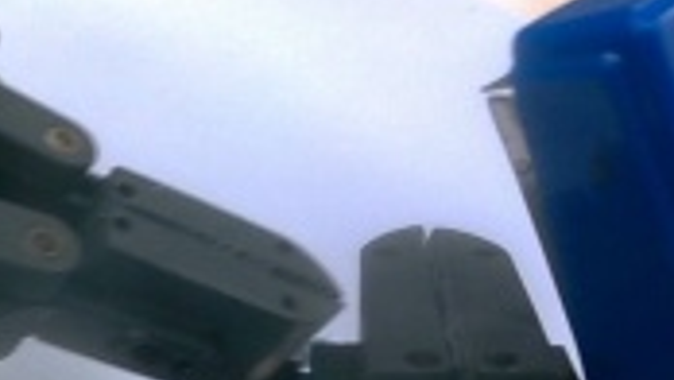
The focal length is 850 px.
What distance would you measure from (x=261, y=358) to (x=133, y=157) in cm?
10.8

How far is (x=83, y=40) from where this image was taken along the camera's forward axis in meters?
0.254

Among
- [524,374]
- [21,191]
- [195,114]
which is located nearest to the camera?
[524,374]

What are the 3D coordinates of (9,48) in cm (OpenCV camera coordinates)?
(-9.4, -4.1, 24.8)

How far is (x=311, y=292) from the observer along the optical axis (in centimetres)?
12.7

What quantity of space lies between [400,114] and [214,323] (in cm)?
13.7

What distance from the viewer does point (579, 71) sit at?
0.067m

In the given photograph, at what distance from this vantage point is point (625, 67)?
6.5 cm

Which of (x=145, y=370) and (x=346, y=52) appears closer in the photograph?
(x=145, y=370)

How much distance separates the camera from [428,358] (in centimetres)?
6.7

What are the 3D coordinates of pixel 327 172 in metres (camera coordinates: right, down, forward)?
(-0.002, -0.004, 0.223)

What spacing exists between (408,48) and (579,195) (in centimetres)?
20.8

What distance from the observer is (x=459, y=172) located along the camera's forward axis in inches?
9.04

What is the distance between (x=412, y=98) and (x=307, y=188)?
0.052m

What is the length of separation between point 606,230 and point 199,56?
0.662ft

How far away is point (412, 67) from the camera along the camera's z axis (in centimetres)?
26.4

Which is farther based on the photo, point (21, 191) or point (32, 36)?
point (32, 36)

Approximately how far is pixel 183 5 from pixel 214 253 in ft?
0.562

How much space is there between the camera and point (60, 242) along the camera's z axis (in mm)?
107

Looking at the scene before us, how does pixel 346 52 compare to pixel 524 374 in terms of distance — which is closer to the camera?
pixel 524 374

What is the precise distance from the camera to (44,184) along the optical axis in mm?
118

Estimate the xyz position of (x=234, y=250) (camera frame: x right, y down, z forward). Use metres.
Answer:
(-0.015, 0.009, 0.123)

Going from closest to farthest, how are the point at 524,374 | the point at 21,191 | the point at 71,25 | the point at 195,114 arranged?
the point at 524,374 < the point at 21,191 < the point at 195,114 < the point at 71,25
